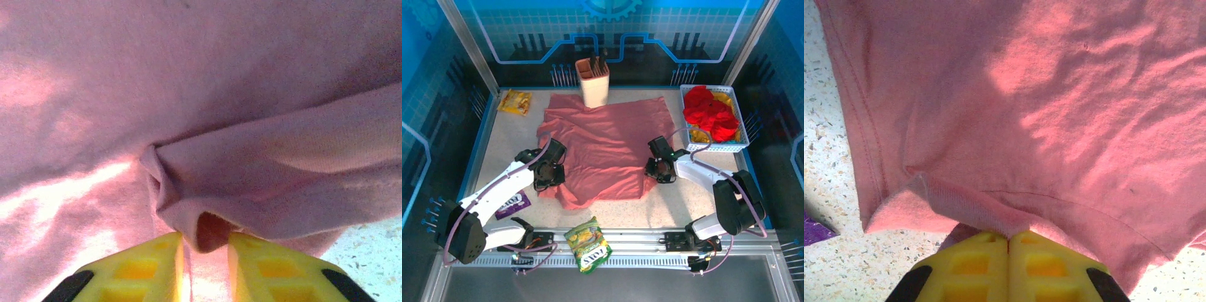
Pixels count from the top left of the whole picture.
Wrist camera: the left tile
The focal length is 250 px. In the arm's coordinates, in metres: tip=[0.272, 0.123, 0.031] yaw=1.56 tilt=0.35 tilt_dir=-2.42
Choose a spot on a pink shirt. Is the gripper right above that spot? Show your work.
Pink shirt: pixel (264, 182)
Going straight down, the gripper lands at: (208, 239)
Gap right in the picture ~ 0.021 m
Gap up in the picture ~ 0.021 m
Picture right, in the arm's axes = (cos(yaw), sin(yaw)) = (cos(1.56), sin(1.56)) = (0.011, 1.000)
Picture up, in the arm's axes = (-sin(yaw), cos(yaw)) = (-1.000, 0.011)
Move = gap right * picture right + gap up * picture up = 0.021 * (0.011, 1.000) + 0.021 * (-1.000, 0.011) = (-0.021, 0.021) m
Goal = tip + move = (0.272, 0.123) + (-0.021, 0.021) = (0.251, 0.144) m
Distance to move = sqrt((-0.021)**2 + 0.021**2) = 0.030 m
Lined up (within 0.02 m)? 0.030 >= 0.02, so no
